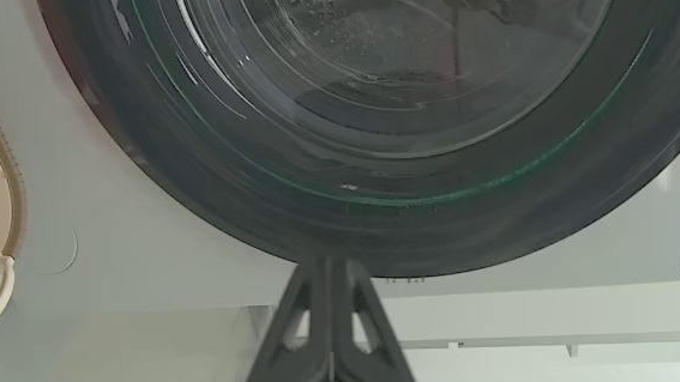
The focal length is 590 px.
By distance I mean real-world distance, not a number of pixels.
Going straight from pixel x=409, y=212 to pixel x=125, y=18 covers 23.9 centimetres.
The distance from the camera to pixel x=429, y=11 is 42.6 centimetres.
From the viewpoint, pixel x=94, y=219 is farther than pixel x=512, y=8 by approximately 9.7 centimetres.
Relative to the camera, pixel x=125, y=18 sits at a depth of 38.2 centimetres.
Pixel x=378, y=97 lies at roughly 44.7 centimetres from the camera.
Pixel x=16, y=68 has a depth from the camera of 43.4 centimetres.
